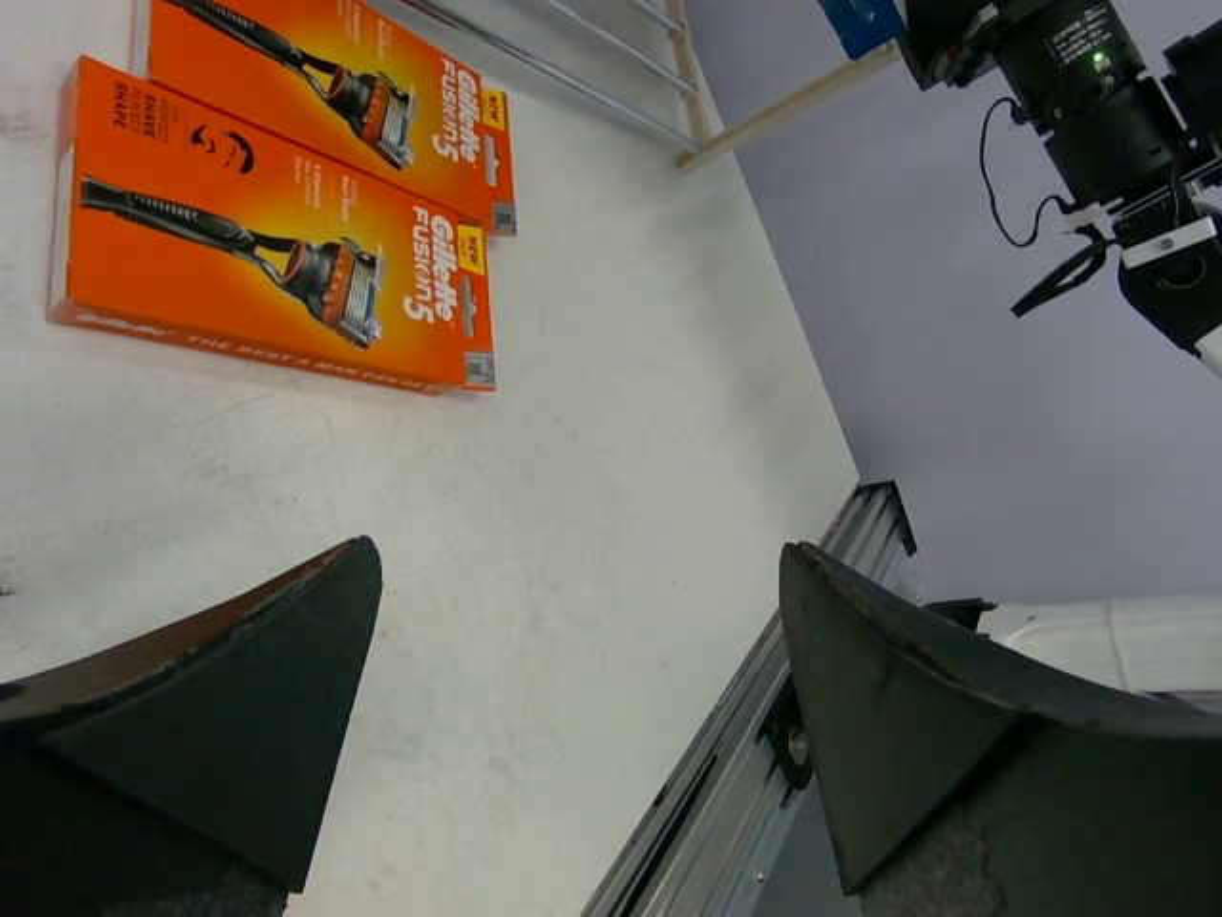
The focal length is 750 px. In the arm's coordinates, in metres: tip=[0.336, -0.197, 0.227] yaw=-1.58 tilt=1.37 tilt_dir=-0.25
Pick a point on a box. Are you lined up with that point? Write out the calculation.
Box: pixel (210, 234)
Going straight down, the gripper lands at: (177, 644)
Gap right in the image ≈ -0.030 m, ignoring height (the point only appears right of the landing spot because of the viewpoint)
Gap up in the image ≈ 0.155 m
Image right, in the arm's axes = (cos(yaw), sin(yaw)) = (cos(-1.58), sin(-1.58)) = (-0.009, -1.000)
Image up, in the arm's axes = (-sin(yaw), cos(yaw)) = (1.000, -0.009)
Move = gap right * image right + gap up * image up = -0.030 * (-0.009, -1.000) + 0.155 * (1.000, -0.009) = (0.155, 0.029) m
New position = tip + move = (0.336, -0.197) + (0.155, 0.029) = (0.491, -0.168) m
Distance to move = sqrt(0.155^2 + 0.029^2) = 0.158 m
Lined up (within 0.02 m)? 0.158 >= 0.02, so no
